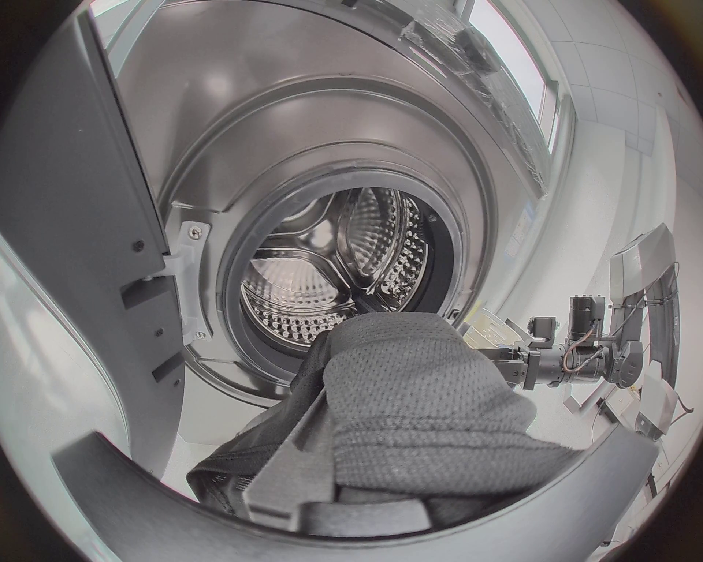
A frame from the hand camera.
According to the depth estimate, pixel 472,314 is thirty-four centimetres from the camera.
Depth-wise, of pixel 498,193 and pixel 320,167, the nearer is pixel 320,167.
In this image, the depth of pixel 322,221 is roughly forty-three centimetres.
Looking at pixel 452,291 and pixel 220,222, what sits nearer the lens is pixel 220,222.
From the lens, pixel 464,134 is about fifteen centimetres away.
